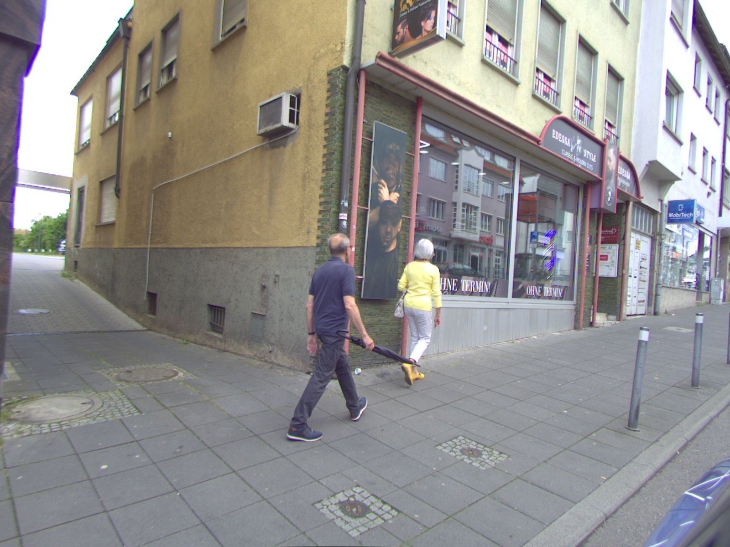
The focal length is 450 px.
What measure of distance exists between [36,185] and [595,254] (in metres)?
18.7

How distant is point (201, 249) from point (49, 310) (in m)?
4.90

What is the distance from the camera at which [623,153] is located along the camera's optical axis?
11658 mm

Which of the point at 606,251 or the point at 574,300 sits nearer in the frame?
the point at 574,300

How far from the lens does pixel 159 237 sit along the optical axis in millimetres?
9361

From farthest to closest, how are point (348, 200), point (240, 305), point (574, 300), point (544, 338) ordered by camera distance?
point (574, 300), point (544, 338), point (240, 305), point (348, 200)

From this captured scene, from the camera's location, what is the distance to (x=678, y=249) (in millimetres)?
16290

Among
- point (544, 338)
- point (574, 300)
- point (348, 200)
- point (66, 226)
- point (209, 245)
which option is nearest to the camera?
point (348, 200)

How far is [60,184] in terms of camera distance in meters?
16.3

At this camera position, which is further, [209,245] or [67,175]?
[67,175]

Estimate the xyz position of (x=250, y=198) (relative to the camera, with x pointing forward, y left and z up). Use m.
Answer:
(6.68, 1.73, 1.08)

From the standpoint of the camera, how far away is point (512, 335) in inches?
327

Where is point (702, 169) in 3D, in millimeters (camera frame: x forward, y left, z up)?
(17694, -12511, 3727)

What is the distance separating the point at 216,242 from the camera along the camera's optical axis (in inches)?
293

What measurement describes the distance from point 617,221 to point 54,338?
42.5ft

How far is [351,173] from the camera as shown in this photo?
544cm

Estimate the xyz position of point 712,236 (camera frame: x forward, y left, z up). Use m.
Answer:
(19.36, -14.03, 1.44)

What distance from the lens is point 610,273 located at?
12201mm

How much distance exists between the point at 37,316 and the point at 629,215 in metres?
14.1

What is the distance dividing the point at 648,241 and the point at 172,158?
13228 mm

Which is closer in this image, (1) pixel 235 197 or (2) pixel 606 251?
(1) pixel 235 197

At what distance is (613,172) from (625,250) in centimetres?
277

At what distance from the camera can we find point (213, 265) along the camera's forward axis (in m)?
7.46
